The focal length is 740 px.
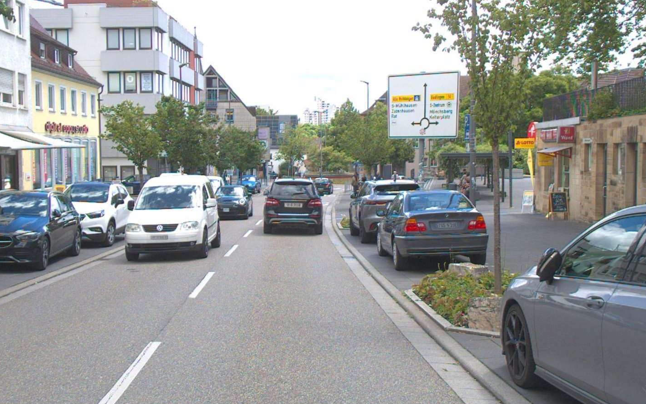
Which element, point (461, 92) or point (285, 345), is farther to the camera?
point (461, 92)

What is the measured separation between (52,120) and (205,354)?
3939 centimetres

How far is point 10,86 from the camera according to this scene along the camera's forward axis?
27306 mm

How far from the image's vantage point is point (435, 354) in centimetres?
724

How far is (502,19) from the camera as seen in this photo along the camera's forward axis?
887cm

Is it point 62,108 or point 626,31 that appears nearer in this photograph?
point 626,31

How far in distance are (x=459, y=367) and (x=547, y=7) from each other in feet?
15.8

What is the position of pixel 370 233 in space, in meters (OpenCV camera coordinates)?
(1.27, 0.81, 19.70)

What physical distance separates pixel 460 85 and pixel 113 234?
447 inches

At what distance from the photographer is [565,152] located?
2819 cm

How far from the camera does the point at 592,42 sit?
81.7 feet

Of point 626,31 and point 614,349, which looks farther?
point 626,31

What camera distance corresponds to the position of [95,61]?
6418 cm

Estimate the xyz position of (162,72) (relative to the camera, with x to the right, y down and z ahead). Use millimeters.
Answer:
(-14367, -11027, 65157)

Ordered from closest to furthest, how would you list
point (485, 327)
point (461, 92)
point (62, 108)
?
point (485, 327) < point (461, 92) < point (62, 108)

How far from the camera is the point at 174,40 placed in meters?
71.4

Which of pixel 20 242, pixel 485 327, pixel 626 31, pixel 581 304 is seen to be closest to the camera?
pixel 581 304

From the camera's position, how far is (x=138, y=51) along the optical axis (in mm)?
64028

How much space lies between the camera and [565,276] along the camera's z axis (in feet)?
17.2

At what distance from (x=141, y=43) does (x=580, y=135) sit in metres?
47.1

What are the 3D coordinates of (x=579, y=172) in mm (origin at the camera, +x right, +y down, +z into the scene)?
(8796, -964, 25674)

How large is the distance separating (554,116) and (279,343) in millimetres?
24697

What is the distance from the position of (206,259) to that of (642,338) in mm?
12517
